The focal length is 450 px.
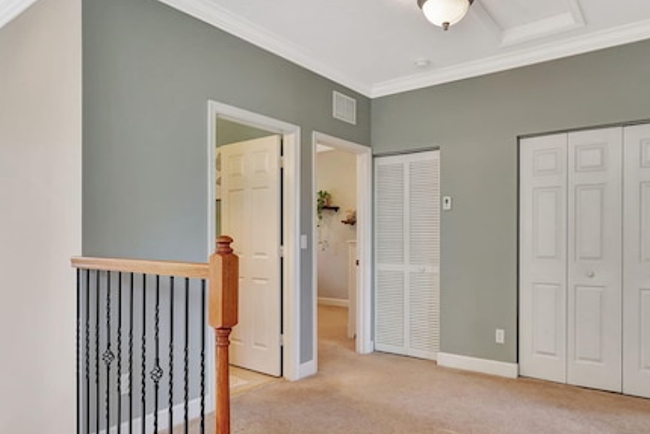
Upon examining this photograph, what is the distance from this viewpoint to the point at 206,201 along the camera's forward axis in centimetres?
292

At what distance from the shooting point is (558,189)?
3422mm

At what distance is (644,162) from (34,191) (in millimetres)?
3965

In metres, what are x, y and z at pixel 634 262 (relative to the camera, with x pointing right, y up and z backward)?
(2.21, -0.33, -3.06)

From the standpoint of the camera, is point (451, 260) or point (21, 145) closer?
point (21, 145)

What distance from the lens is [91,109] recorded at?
241cm

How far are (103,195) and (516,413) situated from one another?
277 cm

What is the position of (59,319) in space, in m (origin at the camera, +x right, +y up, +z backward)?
(-1.40, -0.55, -2.42)

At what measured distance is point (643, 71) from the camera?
3.09 metres

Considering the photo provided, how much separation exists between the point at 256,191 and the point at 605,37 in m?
2.87

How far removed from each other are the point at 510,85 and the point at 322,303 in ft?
16.8

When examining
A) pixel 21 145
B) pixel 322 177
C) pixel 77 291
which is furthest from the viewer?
pixel 322 177

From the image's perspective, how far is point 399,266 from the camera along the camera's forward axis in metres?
4.26

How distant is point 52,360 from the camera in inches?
96.7

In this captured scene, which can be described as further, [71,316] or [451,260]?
[451,260]

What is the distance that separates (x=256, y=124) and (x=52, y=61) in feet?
4.12

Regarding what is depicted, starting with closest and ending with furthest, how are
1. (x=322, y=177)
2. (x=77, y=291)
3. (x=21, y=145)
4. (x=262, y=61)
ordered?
(x=77, y=291) < (x=21, y=145) < (x=262, y=61) < (x=322, y=177)

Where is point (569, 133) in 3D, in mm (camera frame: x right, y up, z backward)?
(1892, 635, -3405)

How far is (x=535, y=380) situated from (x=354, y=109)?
282cm

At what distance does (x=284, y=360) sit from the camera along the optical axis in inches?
140

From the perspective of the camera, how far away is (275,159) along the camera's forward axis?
145 inches

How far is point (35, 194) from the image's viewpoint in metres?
2.68

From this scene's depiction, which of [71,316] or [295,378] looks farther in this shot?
[295,378]
